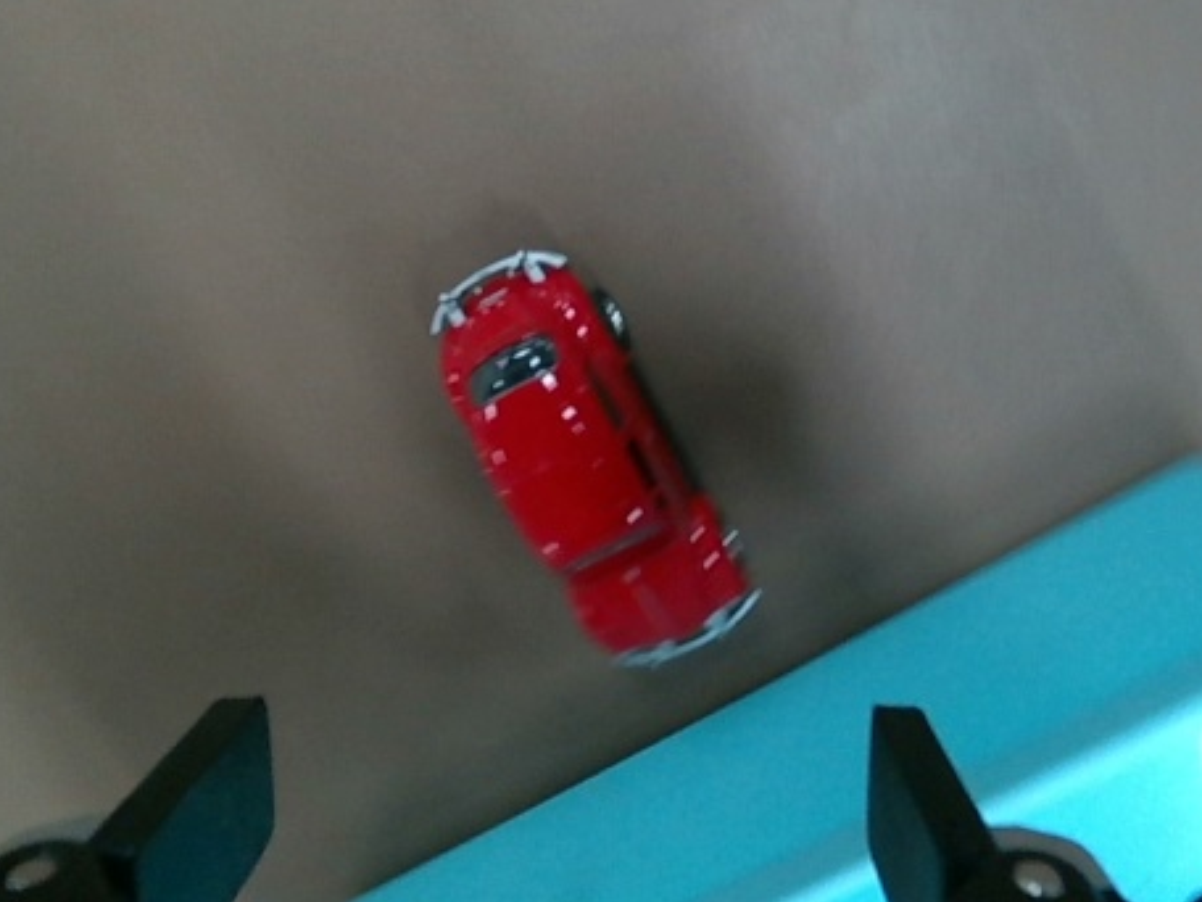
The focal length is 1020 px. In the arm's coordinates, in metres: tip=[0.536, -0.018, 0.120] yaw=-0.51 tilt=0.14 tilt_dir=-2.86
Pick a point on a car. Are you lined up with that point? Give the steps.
Car: pixel (578, 454)
Where the gripper would land: (635, 525)
Gap right in the picture ≈ -0.013 m
Gap up in the picture ≈ 0.018 m
Picture right, in the arm's axes = (cos(yaw), sin(yaw)) = (cos(-0.51), sin(-0.51)) = (0.873, -0.488)
Picture up, in the arm's axes = (-sin(yaw), cos(yaw)) = (0.488, 0.873)
Move = gap right * picture right + gap up * picture up = -0.013 * (0.873, -0.488) + 0.018 * (0.488, 0.873) = (-0.003, 0.022) m
New position = tip + move = (0.536, -0.018) + (-0.003, 0.022) = (0.533, 0.004) m
Length of the move = sqrt((-0.003)^2 + 0.022^2) = 0.022 m
Lined up (within 0.02 m)? 0.022 >= 0.02, so no
